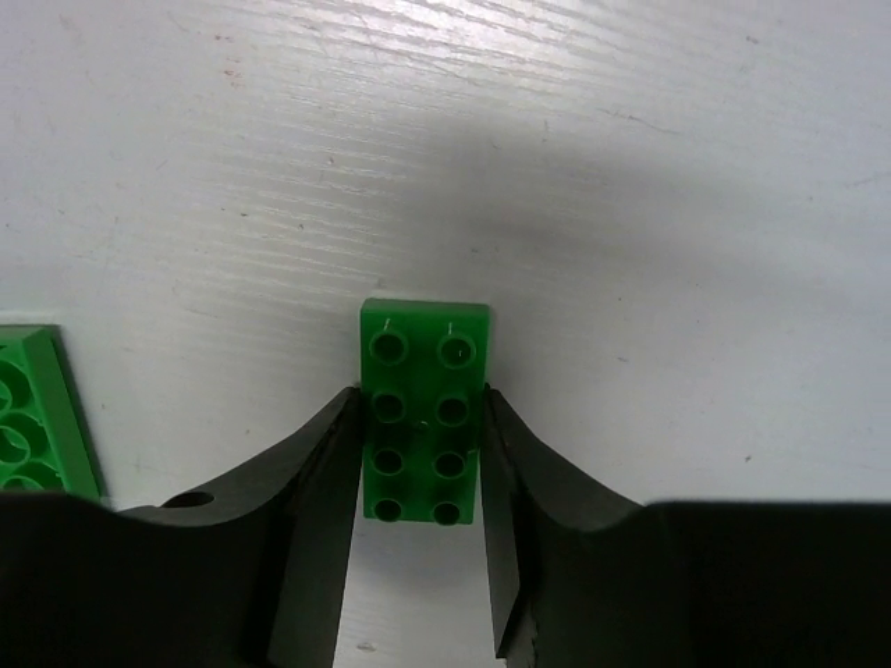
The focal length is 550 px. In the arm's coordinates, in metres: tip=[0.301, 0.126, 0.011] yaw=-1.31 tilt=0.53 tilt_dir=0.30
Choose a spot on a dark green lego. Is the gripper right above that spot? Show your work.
Dark green lego: pixel (425, 348)
Going straight down, the gripper lands at: (422, 402)
Gap right in the image ≈ 0.001 m
Gap up in the image ≈ 0.019 m
Image right, in the arm's axes = (cos(yaw), sin(yaw)) = (cos(-1.31), sin(-1.31)) = (0.258, -0.966)
Image up, in the arm's axes = (-sin(yaw), cos(yaw)) = (0.966, 0.258)
Move = gap right × image right + gap up × image up = 0.001 × (0.258, -0.966) + 0.019 × (0.966, 0.258) = (0.019, 0.004) m
Target = tip + move = (0.301, 0.126) + (0.019, 0.004) = (0.320, 0.130) m
Length of the move = √(0.019² + 0.004²) = 0.019 m
Lined up (within 0.02 m)? 0.019 < 0.02, so yes
